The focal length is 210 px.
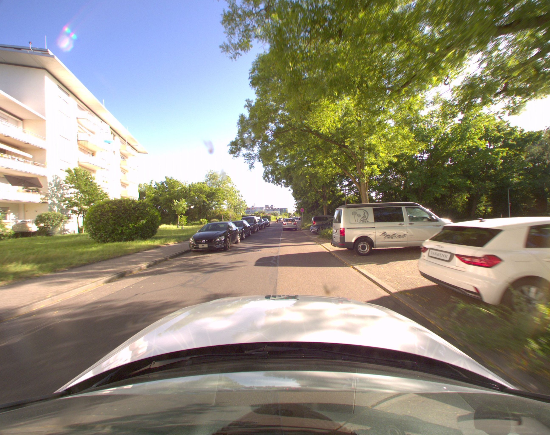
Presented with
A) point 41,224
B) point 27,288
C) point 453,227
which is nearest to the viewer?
point 453,227

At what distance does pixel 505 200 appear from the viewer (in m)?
32.2

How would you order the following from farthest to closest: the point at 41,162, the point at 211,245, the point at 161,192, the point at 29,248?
the point at 161,192, the point at 41,162, the point at 29,248, the point at 211,245

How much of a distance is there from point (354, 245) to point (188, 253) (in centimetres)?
775

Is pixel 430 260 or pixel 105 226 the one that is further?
pixel 105 226

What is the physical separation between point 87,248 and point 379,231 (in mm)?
12614

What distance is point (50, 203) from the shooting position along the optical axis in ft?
70.6

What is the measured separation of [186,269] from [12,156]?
27453mm

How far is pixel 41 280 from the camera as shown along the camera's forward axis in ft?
17.7

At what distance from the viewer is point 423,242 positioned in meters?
4.22

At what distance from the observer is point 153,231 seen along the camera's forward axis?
1390 centimetres

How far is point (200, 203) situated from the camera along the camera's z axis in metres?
48.6

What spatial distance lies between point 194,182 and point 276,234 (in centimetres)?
3990

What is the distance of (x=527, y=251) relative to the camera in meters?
2.97

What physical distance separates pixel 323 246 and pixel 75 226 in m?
31.2

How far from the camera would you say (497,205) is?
32.6 meters

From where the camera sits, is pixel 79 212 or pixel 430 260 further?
pixel 79 212

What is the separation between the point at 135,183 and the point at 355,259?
155ft

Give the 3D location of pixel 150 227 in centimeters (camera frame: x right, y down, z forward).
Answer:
(-843, 72, 1354)

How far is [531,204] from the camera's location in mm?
34002

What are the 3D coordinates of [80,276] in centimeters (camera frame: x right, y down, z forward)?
(-557, 166, 577)

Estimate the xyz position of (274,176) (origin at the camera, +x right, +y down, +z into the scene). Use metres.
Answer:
(-0.52, -5.22, 27.34)

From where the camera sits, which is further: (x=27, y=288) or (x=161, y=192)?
(x=161, y=192)
